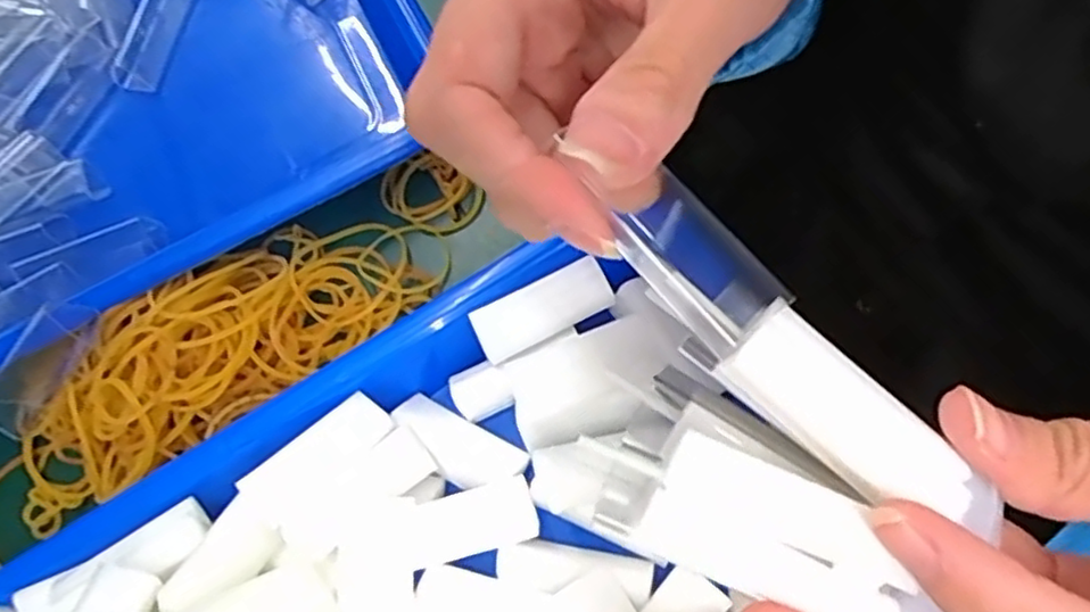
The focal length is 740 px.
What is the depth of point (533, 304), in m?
0.24
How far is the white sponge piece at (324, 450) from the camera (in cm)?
22.8
